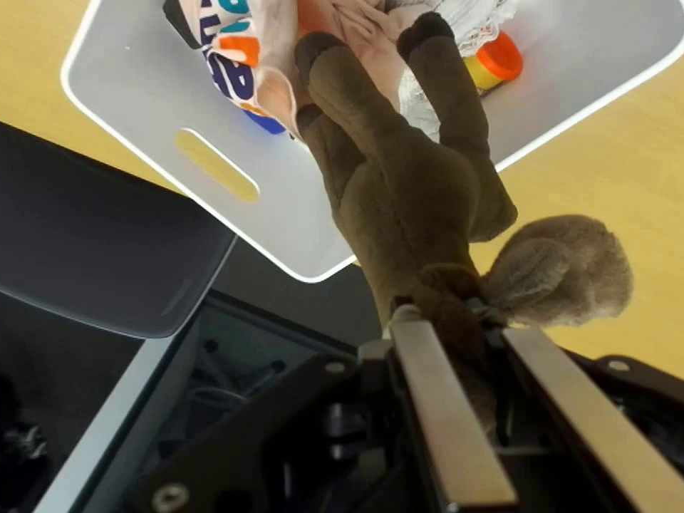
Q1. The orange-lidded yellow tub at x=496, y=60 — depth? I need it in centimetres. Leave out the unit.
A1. 43.9

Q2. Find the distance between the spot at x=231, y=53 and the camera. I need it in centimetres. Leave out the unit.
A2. 42.1

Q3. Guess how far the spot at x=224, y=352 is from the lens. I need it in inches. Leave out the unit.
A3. 108.3

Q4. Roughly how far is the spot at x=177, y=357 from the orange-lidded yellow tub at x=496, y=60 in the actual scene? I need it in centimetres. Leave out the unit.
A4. 253.1

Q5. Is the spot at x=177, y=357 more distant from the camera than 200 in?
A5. no

